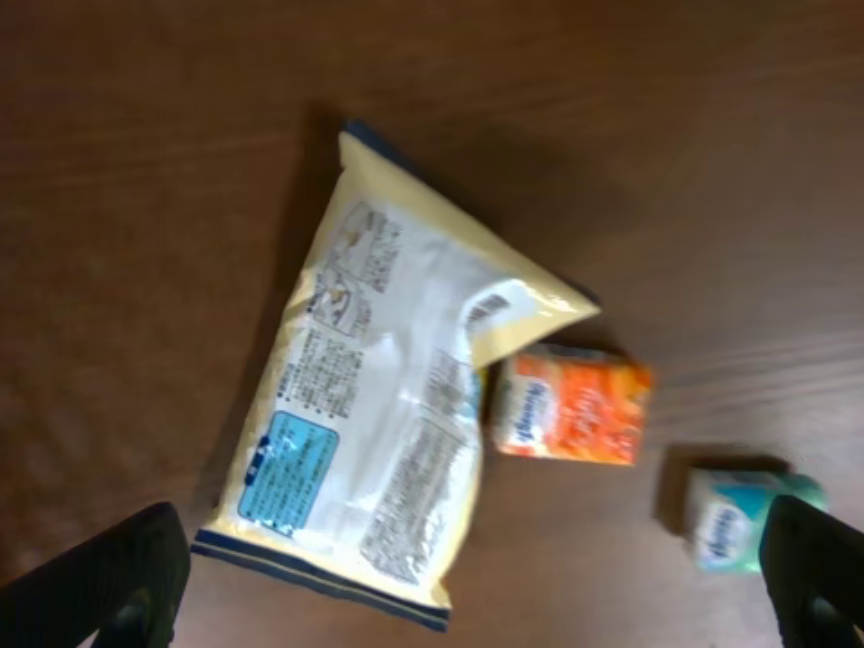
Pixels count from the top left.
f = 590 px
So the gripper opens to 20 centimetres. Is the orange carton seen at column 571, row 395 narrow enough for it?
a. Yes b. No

a. Yes

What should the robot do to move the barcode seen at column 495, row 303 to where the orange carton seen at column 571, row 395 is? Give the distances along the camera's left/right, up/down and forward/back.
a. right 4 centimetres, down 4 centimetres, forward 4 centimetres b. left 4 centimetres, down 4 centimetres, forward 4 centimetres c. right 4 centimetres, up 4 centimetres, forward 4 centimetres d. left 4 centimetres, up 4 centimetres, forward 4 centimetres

a. right 4 centimetres, down 4 centimetres, forward 4 centimetres

